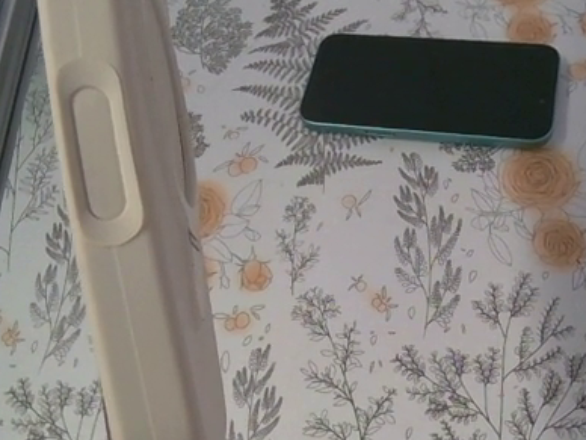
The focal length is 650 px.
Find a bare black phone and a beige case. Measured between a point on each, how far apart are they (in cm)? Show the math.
Bare black phone: at (431, 86), depth: about 37.8 cm
Beige case: at (124, 215), depth: about 9.1 cm
Difference in the image plane: about 12.0 cm
Depth difference = 37.8 - 9.1 = 28.7 cm
Straight-line distance = sqrt(difference in the image plane^2 + depth difference^2) = sqrt(12.0^2 + 28.7^2) = 31.1 cm
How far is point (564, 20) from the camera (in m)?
0.398
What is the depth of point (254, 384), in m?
0.325
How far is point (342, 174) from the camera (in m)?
0.370
